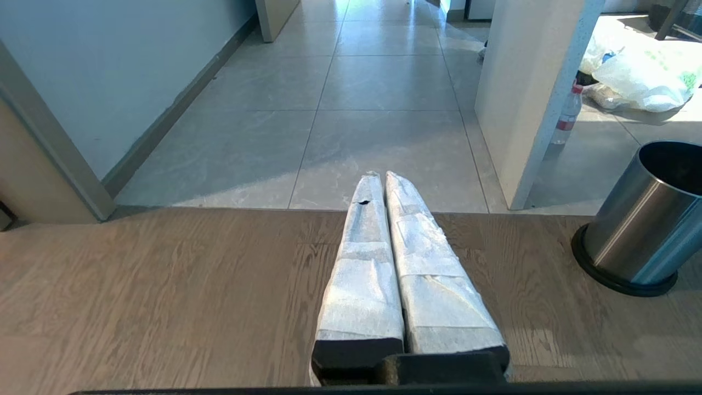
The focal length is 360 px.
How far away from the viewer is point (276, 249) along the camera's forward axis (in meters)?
1.018

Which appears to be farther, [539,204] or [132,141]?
[132,141]

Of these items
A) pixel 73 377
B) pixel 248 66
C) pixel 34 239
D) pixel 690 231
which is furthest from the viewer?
pixel 248 66

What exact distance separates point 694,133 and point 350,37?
1.772 meters

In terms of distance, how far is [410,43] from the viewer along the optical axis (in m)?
2.135

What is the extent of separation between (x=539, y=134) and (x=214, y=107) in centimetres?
136.0

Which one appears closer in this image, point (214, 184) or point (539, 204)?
point (539, 204)

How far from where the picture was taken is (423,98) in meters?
1.626

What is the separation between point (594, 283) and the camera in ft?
2.924

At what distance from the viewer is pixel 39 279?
0.979m

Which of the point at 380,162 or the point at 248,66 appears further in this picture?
the point at 248,66

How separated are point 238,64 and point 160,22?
567mm

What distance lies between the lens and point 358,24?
242.6 centimetres

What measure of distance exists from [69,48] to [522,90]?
1.313m

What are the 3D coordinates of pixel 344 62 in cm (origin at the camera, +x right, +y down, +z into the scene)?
(-2.9, -78.3, 195.7)

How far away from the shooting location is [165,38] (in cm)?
148.7

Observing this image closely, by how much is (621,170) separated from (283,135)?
1.233m

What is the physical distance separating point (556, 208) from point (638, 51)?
2.905ft

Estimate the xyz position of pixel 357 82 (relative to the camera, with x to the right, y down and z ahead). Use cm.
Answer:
(4.3, -61.5, 177.8)

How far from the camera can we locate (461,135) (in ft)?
4.560

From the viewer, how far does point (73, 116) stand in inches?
41.77

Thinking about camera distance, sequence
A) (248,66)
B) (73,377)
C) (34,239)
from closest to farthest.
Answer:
(73,377) → (34,239) → (248,66)

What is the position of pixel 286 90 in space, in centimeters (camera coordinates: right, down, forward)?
(-30.7, -56.1, 174.0)
